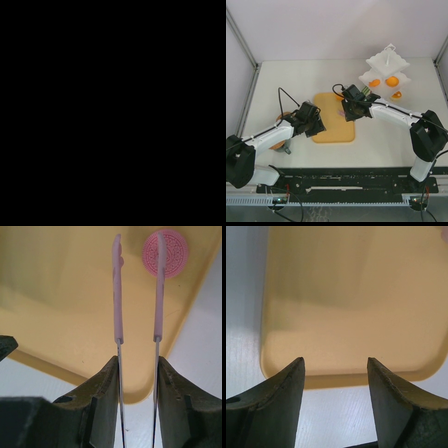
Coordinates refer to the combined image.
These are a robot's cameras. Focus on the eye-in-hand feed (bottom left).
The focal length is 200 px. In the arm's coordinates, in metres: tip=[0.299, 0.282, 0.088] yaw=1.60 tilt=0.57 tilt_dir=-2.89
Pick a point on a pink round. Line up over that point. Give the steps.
Pink round: pixel (172, 253)
Spot straight below the gripper: (149, 329)
Error right in the picture ≈ 0.021 m
Error up in the picture ≈ 0.077 m
Picture right, in the arm's axes = (cos(yaw), sin(yaw)) = (cos(1.60), sin(1.60)) = (-0.029, 1.000)
Picture up, in the arm's axes = (-sin(yaw), cos(yaw)) = (-1.000, -0.029)
Move = error right * picture right + error up * picture up = 0.021 * (-0.029, 1.000) + 0.077 * (-1.000, -0.029) = (-0.078, 0.019) m
New position = tip + move = (0.299, 0.282) + (-0.078, 0.019) = (0.221, 0.301) m
Distance to move = sqrt((-0.078)^2 + 0.019^2) = 0.080 m
Lined up before the move (within 0.02 m)? 0.080 >= 0.02, so no
